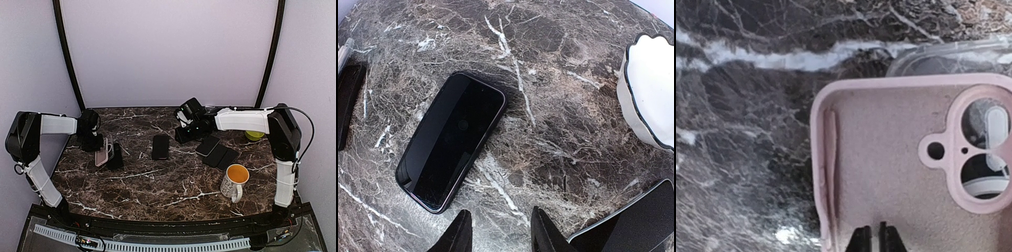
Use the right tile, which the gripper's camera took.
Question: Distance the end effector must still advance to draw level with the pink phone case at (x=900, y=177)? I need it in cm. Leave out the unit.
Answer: 0.7

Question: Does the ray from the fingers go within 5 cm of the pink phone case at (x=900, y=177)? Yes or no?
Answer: yes

